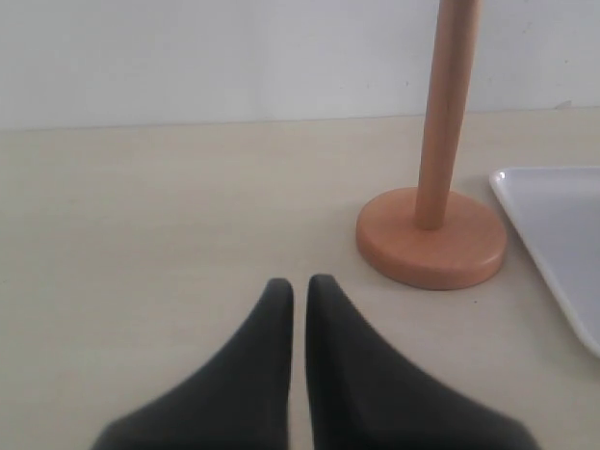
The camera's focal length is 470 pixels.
| the holder at (x=430, y=251) distance from viewpoint | 38.4 centimeters |
| nearer item, the spot at pixel (x=503, y=305) vs the spot at pixel (x=69, y=177) | The spot at pixel (x=503, y=305) |
| depth at the spot at pixel (x=195, y=172) | 55.3 centimeters |
| range to the spot at pixel (x=416, y=69) | 62.8 centimeters |
| the spot at pixel (x=93, y=366) distance from viewpoint | 33.0 centimeters |
| Euclidean the spot at pixel (x=334, y=21)–the holder at (x=430, y=251) | 34.7 centimeters |
